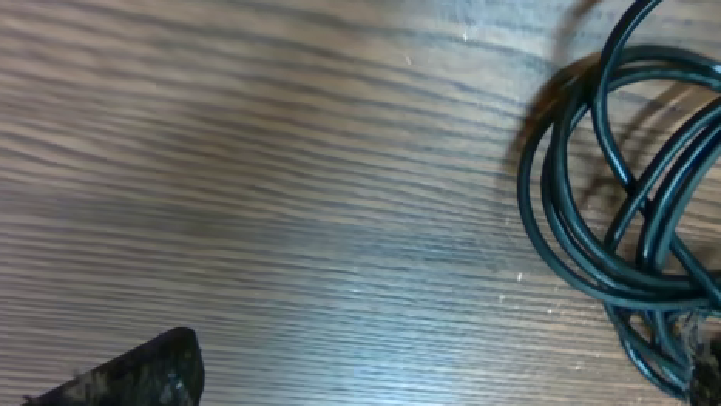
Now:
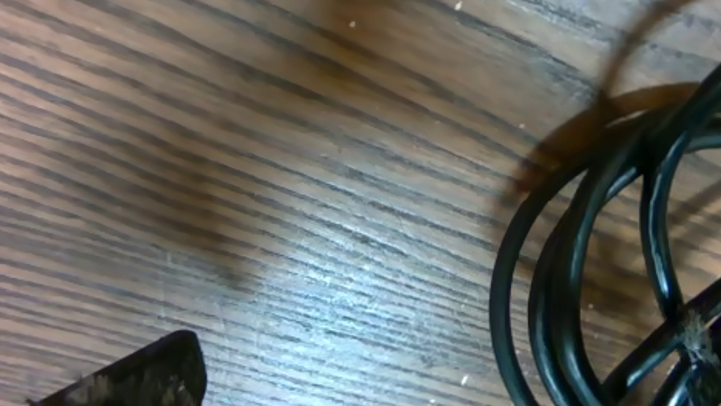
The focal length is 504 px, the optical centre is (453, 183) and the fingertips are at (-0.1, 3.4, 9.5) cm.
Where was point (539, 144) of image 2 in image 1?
[527, 106]
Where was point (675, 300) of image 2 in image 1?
[631, 181]
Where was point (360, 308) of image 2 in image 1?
[442, 238]
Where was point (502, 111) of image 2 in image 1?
[503, 92]
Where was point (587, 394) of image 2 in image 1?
[593, 248]
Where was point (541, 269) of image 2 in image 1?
[543, 179]
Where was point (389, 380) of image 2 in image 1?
[470, 287]
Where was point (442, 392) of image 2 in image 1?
[507, 290]
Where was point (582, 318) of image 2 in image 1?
[587, 215]
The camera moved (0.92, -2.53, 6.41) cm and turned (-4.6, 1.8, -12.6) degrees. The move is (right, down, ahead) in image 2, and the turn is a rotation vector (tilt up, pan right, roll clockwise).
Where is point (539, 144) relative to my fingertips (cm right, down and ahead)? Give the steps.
Match in image 1: (527, 106)
Lens distortion: small
Without the rotation = (527, 106) rotated by (4.6, -1.8, 12.6) degrees = (532, 81)
Disparity in y = 81 - 144 = -63 px
Pixels from centre = 81 - 183 = -102 px
Depth = (focal length * move down - pixels from centre * move ahead) / disparity = (504 * (-2.53) - (-102) * 6.41) / (-63) = (-1275.12 - (-653.82)) / (-63) = -621.3 / (-63) = 9.9 cm
Right of the camera = (x - centre x) * depth / focal length = (539 - 453) * 9.9 / 504 = 1.7 cm
Down from the camera = (y - centre y) * depth / focal length = (144 - 183) * 9.9 / 504 = -0.8 cm
From the fingertips = (right, down, depth) - fingertips = (1.7, -0.8, 9.9) - (-0.1, 3.4, 9.5) = (1.8, -4.2, 0.4) cm
Between the fingers? no
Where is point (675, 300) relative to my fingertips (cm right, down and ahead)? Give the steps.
Match in image 1: (631, 181)
Lens distortion: small
Without the rotation = (631, 181) rotated by (4.6, -1.8, 12.6) degrees = (614, 178)
Disparity in y = 178 - 300 = -122 px
Pixels from centre = 178 - 183 = -5 px
Depth = (focal length * move down - pixels from centre * move ahead) / disparity = (504 * (-2.53) - (-5) * 6.41) / (-122) = (-1275.12 - (-32.05)) / (-122) = -1243.07 / (-122) = 10.2 cm
Right of the camera = (x - centre x) * depth / focal length = (675 - 453) * 10.2 / 504 = 4.5 cm
Down from the camera = (y - centre y) * depth / focal length = (300 - 183) * 10.2 / 504 = 2.4 cm
From the fingertips = (right, down, depth) - fingertips = (4.5, 2.4, 10.2) - (-0.1, 3.4, 9.5) = (4.6, -1.0, 0.7) cm
Between the fingers? maybe
